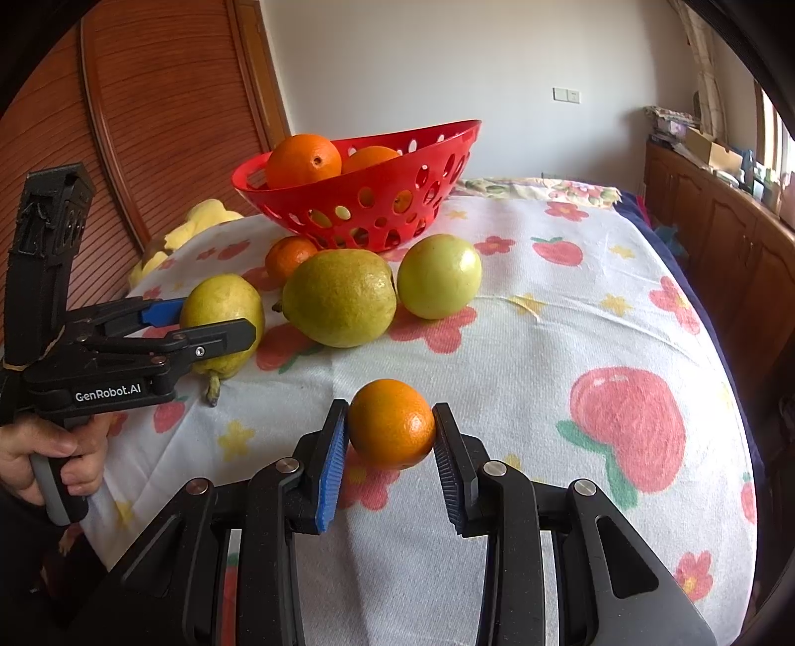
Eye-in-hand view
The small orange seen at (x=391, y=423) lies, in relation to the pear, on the right side of it in the image.
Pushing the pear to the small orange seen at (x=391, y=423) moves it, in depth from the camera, closer
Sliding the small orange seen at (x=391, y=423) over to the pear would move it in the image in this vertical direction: up.
